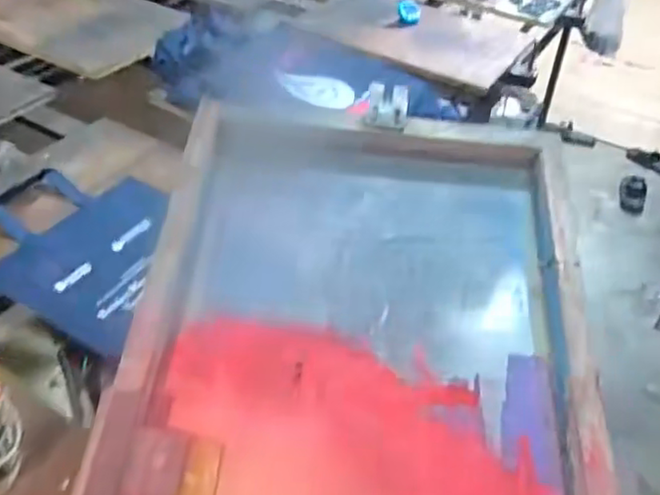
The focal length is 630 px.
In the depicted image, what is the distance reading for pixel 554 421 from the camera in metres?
0.617

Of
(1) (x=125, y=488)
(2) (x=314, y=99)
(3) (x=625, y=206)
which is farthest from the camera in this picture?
(3) (x=625, y=206)

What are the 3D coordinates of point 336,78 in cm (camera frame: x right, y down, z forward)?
(1.5, -38.1, 138.8)

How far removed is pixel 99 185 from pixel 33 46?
0.851 metres

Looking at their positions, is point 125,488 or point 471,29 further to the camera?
point 471,29

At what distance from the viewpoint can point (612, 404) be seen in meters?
2.291

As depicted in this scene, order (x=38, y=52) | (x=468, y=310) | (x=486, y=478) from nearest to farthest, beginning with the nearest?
(x=486, y=478), (x=468, y=310), (x=38, y=52)

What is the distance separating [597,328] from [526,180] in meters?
1.793

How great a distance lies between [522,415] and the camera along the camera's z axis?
0.620 meters

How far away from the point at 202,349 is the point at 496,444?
29.6 centimetres

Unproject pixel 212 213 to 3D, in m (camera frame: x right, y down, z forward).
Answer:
(-0.133, -0.039, 0.715)

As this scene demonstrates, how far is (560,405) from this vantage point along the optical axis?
628mm

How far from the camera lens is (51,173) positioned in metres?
1.136

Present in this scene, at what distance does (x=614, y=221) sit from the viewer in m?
2.645

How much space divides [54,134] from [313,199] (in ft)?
2.930

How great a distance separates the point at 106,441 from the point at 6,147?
3.100ft

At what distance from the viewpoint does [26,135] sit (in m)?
1.368

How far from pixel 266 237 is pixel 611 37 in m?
2.313

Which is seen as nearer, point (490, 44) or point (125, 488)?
point (125, 488)

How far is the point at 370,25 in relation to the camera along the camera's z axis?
1.798 meters

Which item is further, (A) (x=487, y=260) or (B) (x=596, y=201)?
(B) (x=596, y=201)

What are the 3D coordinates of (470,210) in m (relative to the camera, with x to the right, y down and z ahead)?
(0.170, -0.045, 0.756)

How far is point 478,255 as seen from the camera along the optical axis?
71.8 centimetres
